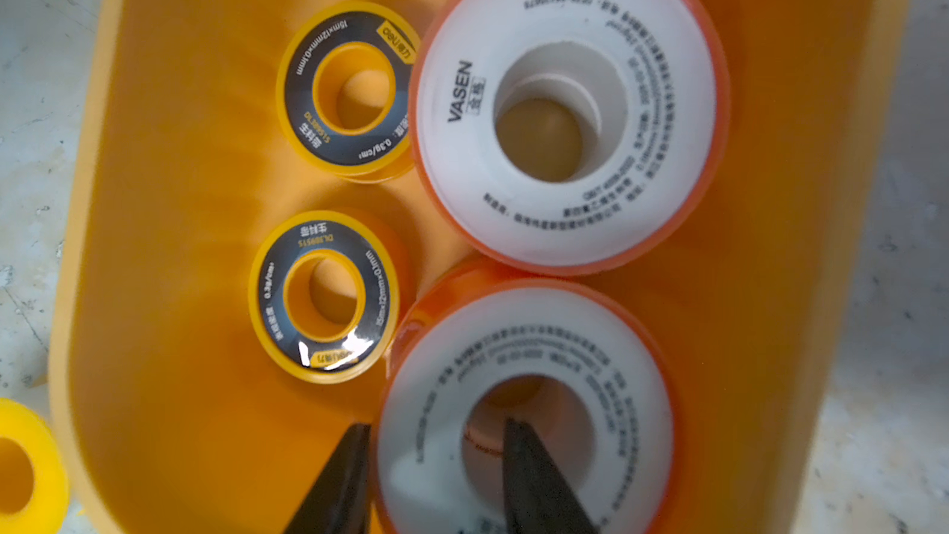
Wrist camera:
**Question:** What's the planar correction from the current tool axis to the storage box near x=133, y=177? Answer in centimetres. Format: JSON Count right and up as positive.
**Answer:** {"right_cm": -7.5, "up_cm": 5.0}

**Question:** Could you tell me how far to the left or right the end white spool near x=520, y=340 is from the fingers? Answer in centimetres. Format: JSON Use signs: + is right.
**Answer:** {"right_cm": 2.0}

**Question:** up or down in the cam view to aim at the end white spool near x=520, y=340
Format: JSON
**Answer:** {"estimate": "up"}

